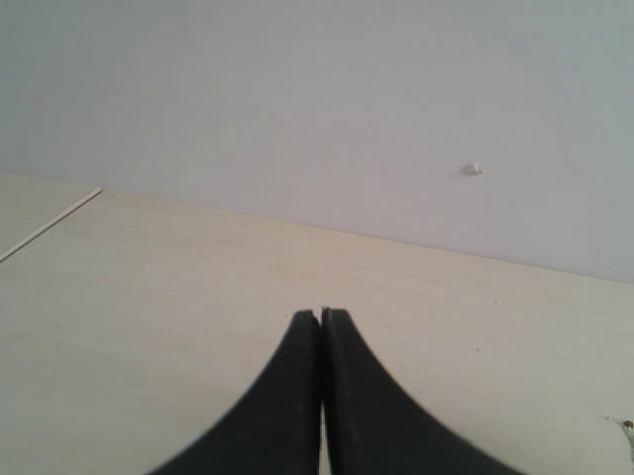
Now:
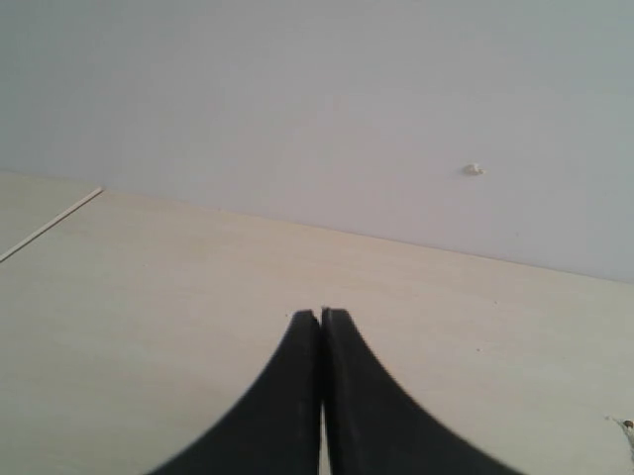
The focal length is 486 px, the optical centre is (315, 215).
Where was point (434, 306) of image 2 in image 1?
[434, 306]
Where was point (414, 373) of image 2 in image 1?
[414, 373]
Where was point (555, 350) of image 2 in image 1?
[554, 350]
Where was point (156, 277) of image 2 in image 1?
[155, 277]
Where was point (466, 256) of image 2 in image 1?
[465, 256]
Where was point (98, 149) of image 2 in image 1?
[97, 149]
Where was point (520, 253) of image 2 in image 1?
[520, 253]
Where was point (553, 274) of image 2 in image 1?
[552, 274]
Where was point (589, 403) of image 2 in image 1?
[589, 403]
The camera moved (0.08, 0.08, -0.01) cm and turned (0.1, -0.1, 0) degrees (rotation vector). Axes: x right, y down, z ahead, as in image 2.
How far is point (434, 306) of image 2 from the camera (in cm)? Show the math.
Same point in image 1: (434, 306)
Lens distortion: small
Without the rotation = (434, 306) rotated by (-0.1, 0.1, 0) degrees = (435, 307)
Shift in x = 435 − 434 = 1 px, too small to triangulate
Depth by eye ≈ 57.2 cm
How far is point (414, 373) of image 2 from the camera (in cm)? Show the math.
Same point in image 1: (414, 373)
Lens distortion: small
Without the rotation = (414, 373) rotated by (-0.1, 0.1, 0) degrees = (415, 374)
Shift in x = 415 − 414 = 1 px, too small to triangulate
Depth by eye ≈ 46.2 cm
